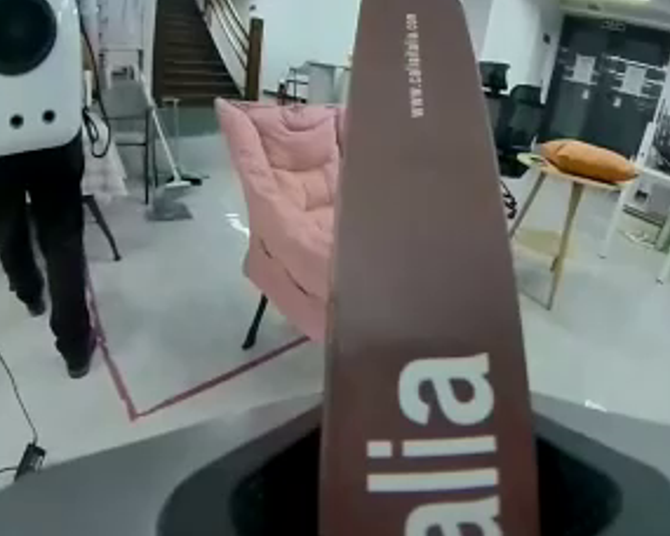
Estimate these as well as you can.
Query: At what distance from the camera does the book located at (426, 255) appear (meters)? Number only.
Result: 0.088
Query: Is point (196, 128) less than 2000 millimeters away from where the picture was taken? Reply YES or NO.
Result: NO
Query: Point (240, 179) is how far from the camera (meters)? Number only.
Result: 0.963
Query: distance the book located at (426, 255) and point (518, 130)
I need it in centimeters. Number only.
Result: 311.3
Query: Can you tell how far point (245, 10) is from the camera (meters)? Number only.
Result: 5.605
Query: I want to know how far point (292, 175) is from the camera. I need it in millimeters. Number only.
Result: 1179
